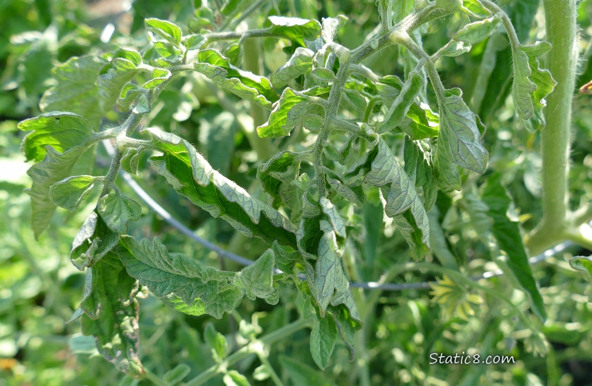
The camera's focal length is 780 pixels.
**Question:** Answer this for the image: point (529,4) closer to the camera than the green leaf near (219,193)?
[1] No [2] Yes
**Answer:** [1] No

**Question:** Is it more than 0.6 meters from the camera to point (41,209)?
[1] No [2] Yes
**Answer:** [1] No

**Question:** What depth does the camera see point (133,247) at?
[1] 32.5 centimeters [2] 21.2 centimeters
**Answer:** [1] 32.5 centimeters

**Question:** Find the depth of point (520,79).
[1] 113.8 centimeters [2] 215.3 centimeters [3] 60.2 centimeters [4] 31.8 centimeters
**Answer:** [4] 31.8 centimeters

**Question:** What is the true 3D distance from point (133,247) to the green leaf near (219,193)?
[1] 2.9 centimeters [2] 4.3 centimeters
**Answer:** [2] 4.3 centimeters

